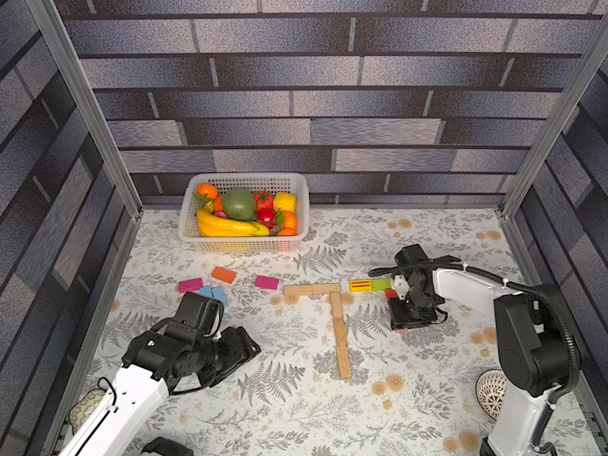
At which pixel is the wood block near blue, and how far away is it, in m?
(337, 308), 1.002 m
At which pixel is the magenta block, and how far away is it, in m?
(260, 282), 1.049 m
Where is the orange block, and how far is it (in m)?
(225, 275), 1.073 m
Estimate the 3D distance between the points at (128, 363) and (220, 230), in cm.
57.2
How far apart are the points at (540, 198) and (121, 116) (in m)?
1.183
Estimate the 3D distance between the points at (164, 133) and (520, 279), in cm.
105.2
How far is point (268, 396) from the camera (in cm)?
86.8
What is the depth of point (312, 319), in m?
0.990
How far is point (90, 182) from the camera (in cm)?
102.5
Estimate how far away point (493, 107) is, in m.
1.021
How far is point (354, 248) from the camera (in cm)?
113.9
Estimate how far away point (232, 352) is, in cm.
69.2
